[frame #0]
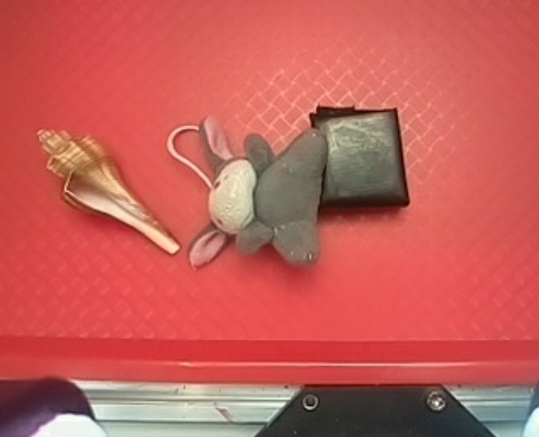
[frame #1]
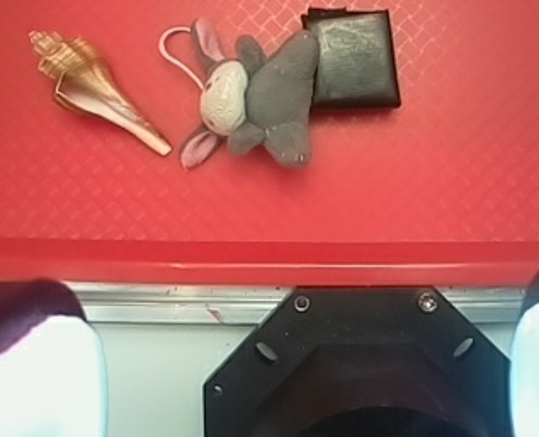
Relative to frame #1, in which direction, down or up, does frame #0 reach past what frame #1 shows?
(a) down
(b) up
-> b
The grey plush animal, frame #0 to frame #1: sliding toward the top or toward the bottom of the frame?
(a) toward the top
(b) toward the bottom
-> a
